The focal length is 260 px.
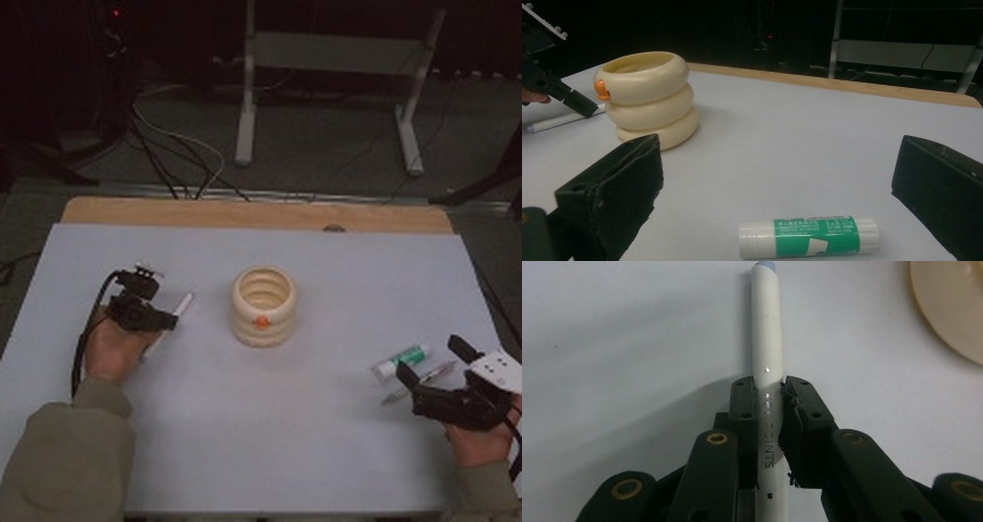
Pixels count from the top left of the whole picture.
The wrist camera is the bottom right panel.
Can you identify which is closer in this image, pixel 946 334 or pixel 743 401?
pixel 743 401

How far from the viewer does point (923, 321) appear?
141 millimetres

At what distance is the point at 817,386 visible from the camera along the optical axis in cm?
11.9

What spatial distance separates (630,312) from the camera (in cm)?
10.8

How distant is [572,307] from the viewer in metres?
0.103

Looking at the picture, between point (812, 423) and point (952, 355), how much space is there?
4.65 inches

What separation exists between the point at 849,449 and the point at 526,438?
0.110 meters

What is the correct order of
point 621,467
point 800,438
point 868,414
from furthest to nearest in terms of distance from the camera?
point 868,414 → point 621,467 → point 800,438

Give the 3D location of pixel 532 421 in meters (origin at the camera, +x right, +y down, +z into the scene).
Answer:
(-0.081, 0.011, 0.092)

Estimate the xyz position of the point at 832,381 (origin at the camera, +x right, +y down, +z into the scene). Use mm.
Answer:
(38, -5, 122)

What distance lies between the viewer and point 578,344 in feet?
0.330

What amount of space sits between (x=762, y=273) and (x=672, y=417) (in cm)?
6.8

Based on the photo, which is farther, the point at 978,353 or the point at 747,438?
the point at 978,353

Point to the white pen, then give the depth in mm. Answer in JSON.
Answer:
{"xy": [767, 367], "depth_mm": 92}

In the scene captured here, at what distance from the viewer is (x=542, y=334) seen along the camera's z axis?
0.098 metres

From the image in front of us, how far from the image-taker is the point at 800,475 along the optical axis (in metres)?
0.077

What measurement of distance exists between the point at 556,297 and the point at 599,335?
24 millimetres

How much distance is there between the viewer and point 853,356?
0.127 m
